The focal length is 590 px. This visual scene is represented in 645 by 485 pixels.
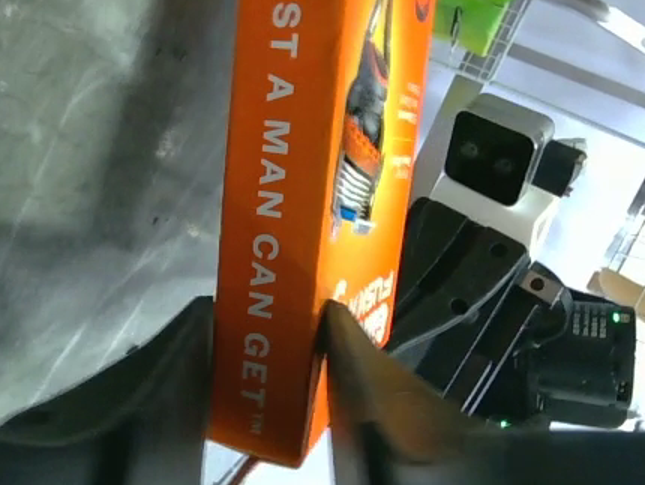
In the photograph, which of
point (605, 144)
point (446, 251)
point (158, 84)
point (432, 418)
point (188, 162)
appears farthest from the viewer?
point (605, 144)

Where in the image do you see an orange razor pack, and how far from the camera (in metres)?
(305, 104), 0.121 metres

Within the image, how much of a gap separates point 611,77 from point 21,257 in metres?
0.902

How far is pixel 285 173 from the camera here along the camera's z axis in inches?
4.89

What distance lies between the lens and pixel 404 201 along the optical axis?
0.649ft

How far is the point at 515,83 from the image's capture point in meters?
0.931

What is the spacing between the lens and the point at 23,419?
7.2cm

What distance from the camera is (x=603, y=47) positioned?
0.795 metres

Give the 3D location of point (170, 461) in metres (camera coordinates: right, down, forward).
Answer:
(-0.025, 0.036, 0.094)

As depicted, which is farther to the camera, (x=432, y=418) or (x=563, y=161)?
(x=563, y=161)

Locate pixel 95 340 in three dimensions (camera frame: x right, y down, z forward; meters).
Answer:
(-0.072, 0.031, 0.183)

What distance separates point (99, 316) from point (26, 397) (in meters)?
0.032

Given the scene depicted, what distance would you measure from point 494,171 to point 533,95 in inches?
28.34

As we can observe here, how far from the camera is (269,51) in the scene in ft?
0.397

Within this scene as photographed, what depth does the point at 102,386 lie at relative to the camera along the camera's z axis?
8.7cm

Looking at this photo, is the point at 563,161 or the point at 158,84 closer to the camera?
the point at 158,84

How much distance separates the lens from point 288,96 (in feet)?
0.399

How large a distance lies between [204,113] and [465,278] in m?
0.132
